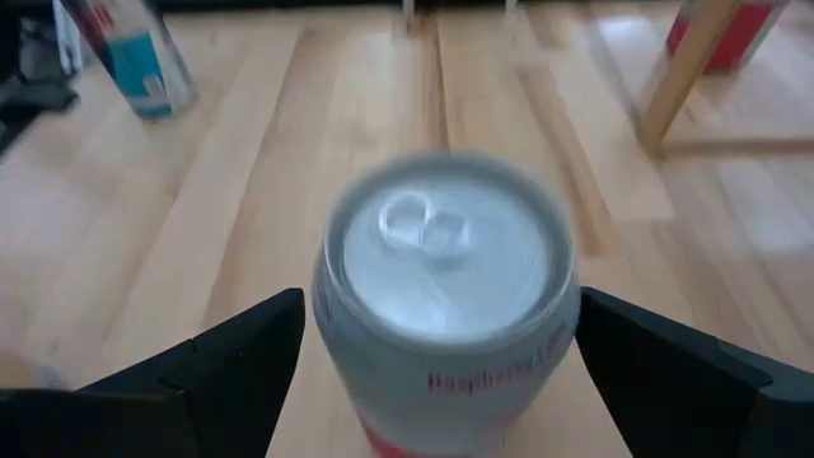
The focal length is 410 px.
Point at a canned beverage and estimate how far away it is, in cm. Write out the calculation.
Pixel: (448, 290)
Endpoints: (314, 306), (578, 306)
Size in the image = 578 - 314 = 264 px
Actual size ~ 5.6 cm
Depth = focal length * actual size / size in the image = 410 * 5.6 / 264 = 8.7 cm
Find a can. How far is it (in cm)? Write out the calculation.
Pixel: (122, 27)
Endpoints: (105, 66), (165, 27)
Size in the image = sqrt((165 - 105)**2 + (66 - 27)**2) = 72 px
Actual size ~ 5.2 cm
Depth = focal length * actual size / size in the image = 410 * 5.2 / 72 = 29.6 cm
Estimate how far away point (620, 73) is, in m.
0.352
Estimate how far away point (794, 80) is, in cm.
33.7
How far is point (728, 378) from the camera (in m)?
0.062
